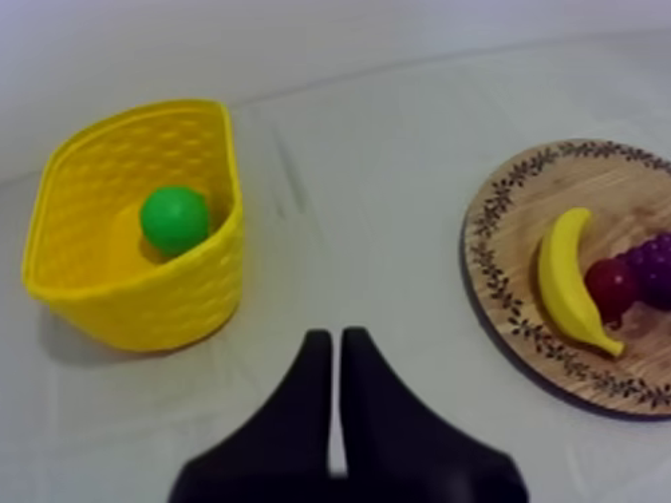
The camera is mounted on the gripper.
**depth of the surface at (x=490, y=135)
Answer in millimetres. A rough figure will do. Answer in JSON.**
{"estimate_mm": 580}

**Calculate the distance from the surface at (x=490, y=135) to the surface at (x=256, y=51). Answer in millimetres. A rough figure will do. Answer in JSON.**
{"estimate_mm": 310}

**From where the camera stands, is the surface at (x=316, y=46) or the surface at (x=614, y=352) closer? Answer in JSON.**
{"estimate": "surface at (x=614, y=352)"}

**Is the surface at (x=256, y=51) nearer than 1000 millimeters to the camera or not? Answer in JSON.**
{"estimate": true}

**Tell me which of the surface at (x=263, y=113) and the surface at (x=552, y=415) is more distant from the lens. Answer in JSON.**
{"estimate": "surface at (x=263, y=113)"}

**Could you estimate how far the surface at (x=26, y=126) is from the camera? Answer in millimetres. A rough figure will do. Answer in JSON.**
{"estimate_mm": 592}

